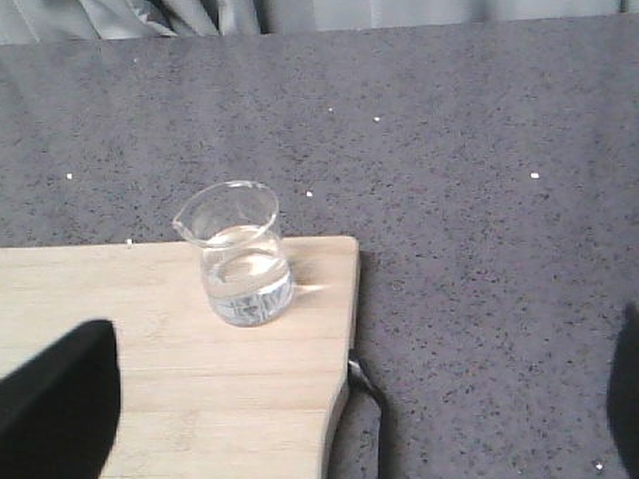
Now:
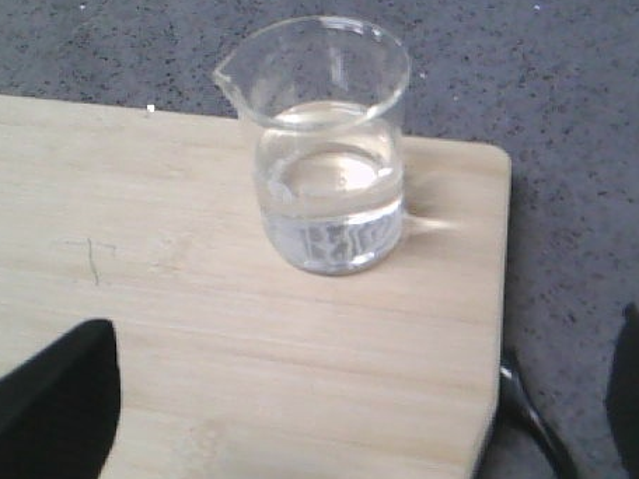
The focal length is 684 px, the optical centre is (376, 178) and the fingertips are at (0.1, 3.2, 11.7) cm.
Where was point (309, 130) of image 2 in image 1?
[229, 245]
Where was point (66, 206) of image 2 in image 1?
[87, 311]
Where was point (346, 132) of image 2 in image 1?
[250, 242]
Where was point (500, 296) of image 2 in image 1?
[350, 321]
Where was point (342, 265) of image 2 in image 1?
[257, 319]
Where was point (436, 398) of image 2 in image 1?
[313, 379]
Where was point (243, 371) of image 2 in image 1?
[206, 384]
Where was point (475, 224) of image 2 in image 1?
[336, 284]
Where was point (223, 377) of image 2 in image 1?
[195, 389]
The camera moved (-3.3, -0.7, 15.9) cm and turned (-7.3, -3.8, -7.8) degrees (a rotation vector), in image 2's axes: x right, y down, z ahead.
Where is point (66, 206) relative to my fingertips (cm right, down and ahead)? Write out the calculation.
Same point in image 1: (87, 311)
Lens distortion: small
With the camera's turn undone = (87, 311) rotated by (7.3, 3.8, 7.8) degrees = (133, 185)
Parallax in x = 133 - 66 = 67 px
Pixels from centre = 133 - 376 = -243 px
Depth = (focal length * move right - pixels from centre * move ahead) / parallax = (684 * (-3.3) - (-243) * 15.9) / 67 = (-2257.2 - (-3863.7)) / 67 = 1606.5 / 67 = 24.0 cm
Right of the camera = (x - centre x) * depth / focal length = (66 - 376) * 24.0 / 684 = -10.9 cm
Down from the camera = (y - centre y) * depth / focal length = (206 - 178) * 24.0 / 684 = 1.0 cm
Offset = (right, down, depth) - fingertips = (-10.9, 1.0, 24.0) - (0.1, 3.2, 11.7) = (-11.0, -2.2, 12.3) cm
If I closed now, would that point be between the fingertips? no
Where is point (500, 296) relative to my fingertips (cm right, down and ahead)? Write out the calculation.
Same point in image 1: (350, 321)
Lens distortion: small
With the camera's turn undone = (350, 321) rotated by (7.3, 3.8, 7.8) degrees = (382, 230)
Parallax in x = 382 - 500 = -118 px
Pixels from centre = 382 - 376 = 6 px
Depth = (focal length * move right - pixels from centre * move ahead) / parallax = (684 * (-3.3) - 6 * 15.9) / (-118) = (-2257.2 - 95.4) / (-118) = -2352.6 / (-118) = 19.9 cm
Right of the camera = (x - centre x) * depth / focal length = (500 - 376) * 19.9 / 684 = 3.6 cm
Down from the camera = (y - centre y) * depth / focal length = (296 - 178) * 19.9 / 684 = 3.4 cm
Offset = (right, down, depth) - fingertips = (3.6, 3.4, 19.9) - (0.1, 3.2, 11.7) = (3.5, 0.2, 8.2) cm
If I closed now, would that point be between the fingertips? no
